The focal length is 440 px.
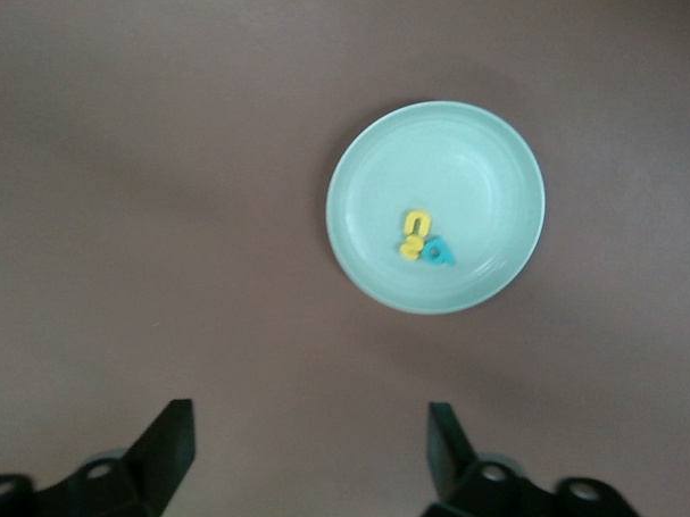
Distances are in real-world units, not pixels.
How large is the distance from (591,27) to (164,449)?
0.437 meters

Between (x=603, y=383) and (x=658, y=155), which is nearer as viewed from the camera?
(x=658, y=155)

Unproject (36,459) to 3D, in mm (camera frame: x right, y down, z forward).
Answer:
(-397, 259, 562)

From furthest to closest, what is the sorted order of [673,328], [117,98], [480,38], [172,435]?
[673,328]
[117,98]
[480,38]
[172,435]

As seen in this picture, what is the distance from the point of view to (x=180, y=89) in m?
0.410

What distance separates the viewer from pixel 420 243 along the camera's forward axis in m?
0.427

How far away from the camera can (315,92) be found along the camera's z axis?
402 millimetres

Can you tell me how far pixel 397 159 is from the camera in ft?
1.341

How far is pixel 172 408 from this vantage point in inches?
5.63

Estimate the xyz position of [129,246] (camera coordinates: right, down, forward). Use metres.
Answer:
(-0.228, -0.013, 0.462)

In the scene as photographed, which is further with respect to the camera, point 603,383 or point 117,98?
point 603,383

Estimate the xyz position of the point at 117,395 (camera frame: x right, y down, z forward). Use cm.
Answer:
(-27.2, 16.4, 52.2)

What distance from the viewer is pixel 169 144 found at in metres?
0.427

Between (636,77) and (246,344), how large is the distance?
456mm

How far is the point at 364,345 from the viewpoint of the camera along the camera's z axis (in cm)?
47.7

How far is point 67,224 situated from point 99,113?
0.408 feet

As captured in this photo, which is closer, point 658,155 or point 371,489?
point 658,155

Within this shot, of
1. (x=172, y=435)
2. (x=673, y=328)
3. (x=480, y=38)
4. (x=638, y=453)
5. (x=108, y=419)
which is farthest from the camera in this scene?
(x=108, y=419)

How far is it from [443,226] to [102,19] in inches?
14.56

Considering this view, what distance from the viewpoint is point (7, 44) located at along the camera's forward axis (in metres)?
0.409

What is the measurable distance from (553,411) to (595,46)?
369 mm

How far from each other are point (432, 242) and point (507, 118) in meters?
0.131

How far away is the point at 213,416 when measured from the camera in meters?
0.520
